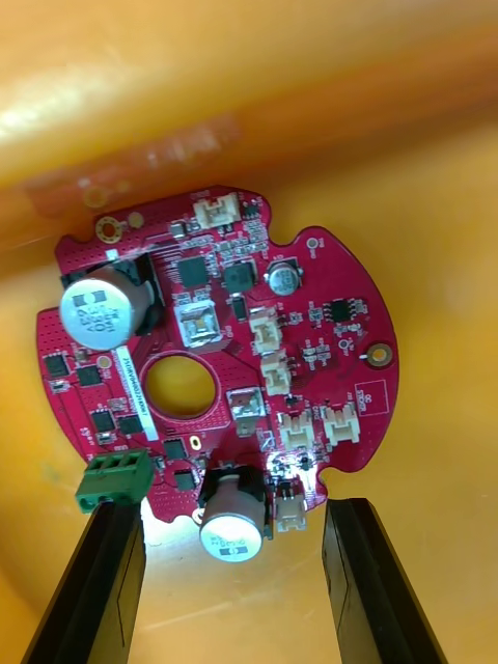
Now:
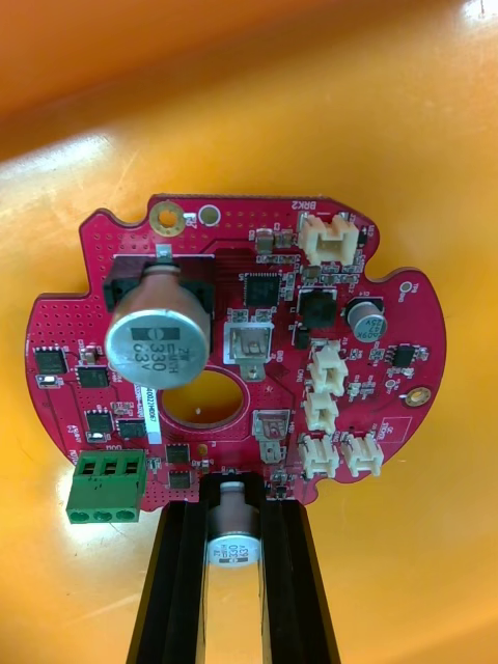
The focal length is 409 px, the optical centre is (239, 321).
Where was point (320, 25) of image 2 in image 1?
[439, 124]
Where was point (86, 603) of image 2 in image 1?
[181, 605]
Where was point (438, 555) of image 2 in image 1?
out of view
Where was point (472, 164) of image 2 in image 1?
out of view
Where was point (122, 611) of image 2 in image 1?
[211, 618]
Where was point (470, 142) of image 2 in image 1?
out of view
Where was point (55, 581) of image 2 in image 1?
[158, 581]
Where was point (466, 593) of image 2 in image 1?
out of view
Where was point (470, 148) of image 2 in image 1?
out of view
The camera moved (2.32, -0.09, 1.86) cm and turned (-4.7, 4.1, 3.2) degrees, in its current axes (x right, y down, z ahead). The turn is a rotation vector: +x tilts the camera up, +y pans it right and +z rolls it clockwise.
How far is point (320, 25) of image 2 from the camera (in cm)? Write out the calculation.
Match in image 1: (439, 124)
Lens distortion: too large to triangulate
Depth ≈ 7.8 cm
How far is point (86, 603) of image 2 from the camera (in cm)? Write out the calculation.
Match in image 1: (181, 605)
Lens distortion: small
Without the rotation = (181, 605) rotated by (4.7, -4.1, -3.2) degrees = (169, 564)
Parallax in x = 169 - 86 = 83 px
Pixels from centre = 169 - 239 = -70 px
Depth = (focal length × move right - pixels from centre × move ahead) / parallax = (409 × 2.32 - (-70) × 1.86) / 83 = (948.88 - (-130.2)) / 83 = 1079.08 / 83 = 13.0 cm
